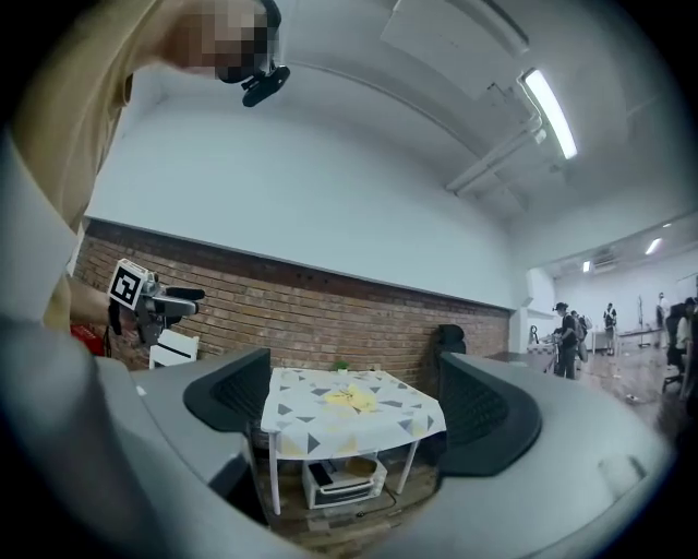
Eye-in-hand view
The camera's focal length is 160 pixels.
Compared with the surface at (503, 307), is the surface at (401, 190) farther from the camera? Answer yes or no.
no
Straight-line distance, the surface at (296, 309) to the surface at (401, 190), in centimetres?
136.5 centimetres
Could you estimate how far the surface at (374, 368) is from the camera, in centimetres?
112.5 centimetres
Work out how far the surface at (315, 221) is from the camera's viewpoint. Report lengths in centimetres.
105.4 centimetres
